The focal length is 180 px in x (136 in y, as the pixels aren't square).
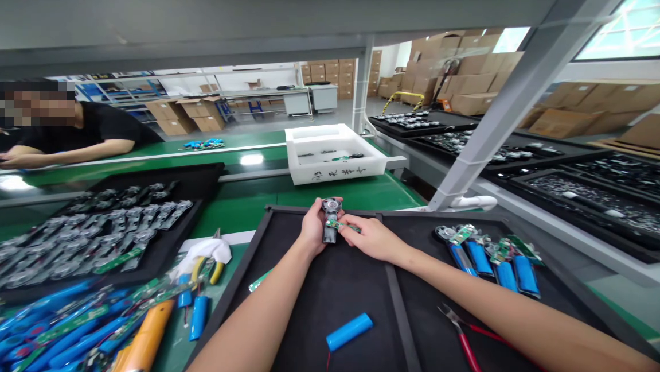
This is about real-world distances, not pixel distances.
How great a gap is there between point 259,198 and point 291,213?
18.9cm

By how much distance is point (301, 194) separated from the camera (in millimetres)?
603

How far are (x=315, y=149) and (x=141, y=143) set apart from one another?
1245 millimetres

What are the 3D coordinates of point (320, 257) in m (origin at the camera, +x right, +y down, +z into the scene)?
(-0.021, 0.191, 0.370)

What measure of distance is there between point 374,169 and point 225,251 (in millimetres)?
521

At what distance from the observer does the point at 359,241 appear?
314mm

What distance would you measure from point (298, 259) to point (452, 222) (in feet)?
1.163

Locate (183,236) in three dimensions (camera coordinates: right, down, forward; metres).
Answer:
(-0.363, 0.164, 0.433)

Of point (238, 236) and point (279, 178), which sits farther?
point (279, 178)

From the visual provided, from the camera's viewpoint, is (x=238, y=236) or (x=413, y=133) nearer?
(x=238, y=236)

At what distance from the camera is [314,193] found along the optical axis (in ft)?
2.016

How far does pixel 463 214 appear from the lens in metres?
0.433

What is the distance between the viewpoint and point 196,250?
1.275ft

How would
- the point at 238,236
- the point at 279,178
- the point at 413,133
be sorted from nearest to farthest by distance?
the point at 238,236, the point at 279,178, the point at 413,133

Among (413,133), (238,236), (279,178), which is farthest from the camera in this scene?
(413,133)

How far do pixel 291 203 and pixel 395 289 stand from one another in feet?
1.221

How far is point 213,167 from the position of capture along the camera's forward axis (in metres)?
0.684

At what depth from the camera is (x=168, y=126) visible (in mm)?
3280

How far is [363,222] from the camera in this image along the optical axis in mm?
333

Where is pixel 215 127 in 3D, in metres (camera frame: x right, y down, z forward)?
(-2.296, -1.567, 3.397)

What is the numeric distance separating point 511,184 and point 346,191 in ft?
1.586

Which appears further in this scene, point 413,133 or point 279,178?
point 413,133

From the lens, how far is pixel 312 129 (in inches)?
37.20
